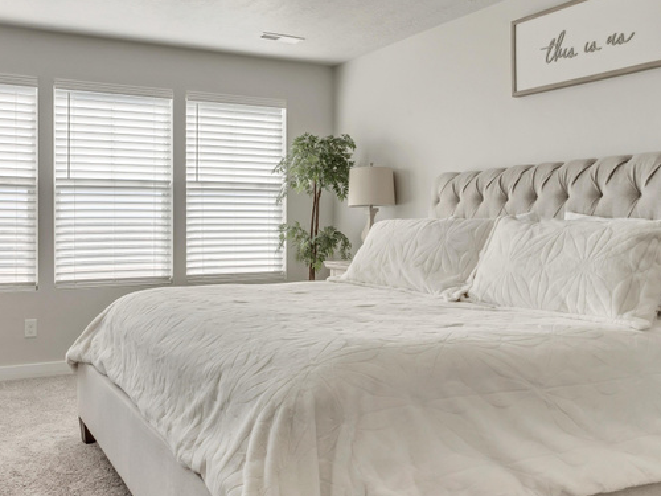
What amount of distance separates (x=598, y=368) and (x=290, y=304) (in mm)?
1108

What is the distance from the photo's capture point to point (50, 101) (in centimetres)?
422

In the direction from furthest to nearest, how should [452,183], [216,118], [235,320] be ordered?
[216,118]
[452,183]
[235,320]

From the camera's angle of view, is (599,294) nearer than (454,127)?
Yes

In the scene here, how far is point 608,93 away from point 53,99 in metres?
3.38

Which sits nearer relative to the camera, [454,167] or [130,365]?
[130,365]

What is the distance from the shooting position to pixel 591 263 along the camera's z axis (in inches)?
94.3

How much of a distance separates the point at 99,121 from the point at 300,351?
343 centimetres

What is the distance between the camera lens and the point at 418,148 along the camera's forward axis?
14.9 feet

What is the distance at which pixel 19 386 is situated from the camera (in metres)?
3.99

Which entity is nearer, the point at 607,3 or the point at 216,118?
the point at 607,3

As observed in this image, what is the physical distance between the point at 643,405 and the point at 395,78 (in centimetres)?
325

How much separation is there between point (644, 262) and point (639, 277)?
62 mm

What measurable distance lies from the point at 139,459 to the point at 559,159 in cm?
262

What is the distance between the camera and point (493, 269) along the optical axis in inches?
109

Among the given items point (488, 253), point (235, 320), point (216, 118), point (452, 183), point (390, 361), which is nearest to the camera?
point (390, 361)

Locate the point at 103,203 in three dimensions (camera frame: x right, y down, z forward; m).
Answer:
(-1.63, -0.32, 4.51)

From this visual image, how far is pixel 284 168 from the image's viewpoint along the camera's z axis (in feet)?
16.9

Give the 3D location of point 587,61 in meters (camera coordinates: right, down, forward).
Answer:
(1.27, -0.94, 3.38)

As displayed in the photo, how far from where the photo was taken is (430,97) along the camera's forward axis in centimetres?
441

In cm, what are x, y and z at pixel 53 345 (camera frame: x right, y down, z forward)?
(-191, 67, 433)

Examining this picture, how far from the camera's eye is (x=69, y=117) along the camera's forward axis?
4.33 m

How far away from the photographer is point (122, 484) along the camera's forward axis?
256cm
